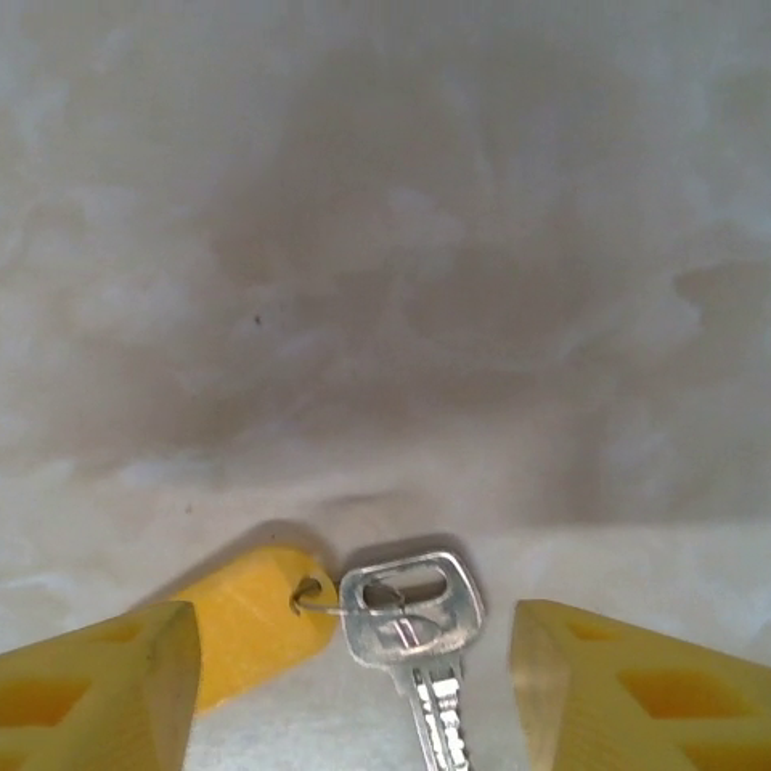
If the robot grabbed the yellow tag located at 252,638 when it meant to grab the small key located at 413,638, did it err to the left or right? Left.
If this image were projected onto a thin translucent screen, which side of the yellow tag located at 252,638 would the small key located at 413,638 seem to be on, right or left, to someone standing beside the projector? Right.
